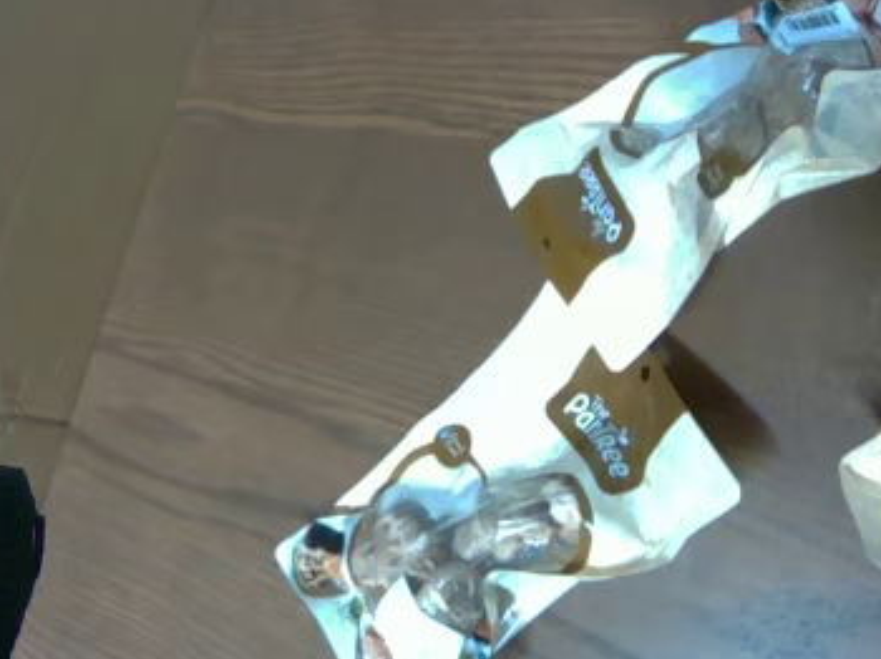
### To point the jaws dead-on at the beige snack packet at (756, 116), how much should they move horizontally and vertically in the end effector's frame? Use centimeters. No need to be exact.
It's 16cm to the right and 5cm down.

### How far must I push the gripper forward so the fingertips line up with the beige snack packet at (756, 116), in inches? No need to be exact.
The beige snack packet at (756, 116): 12in.

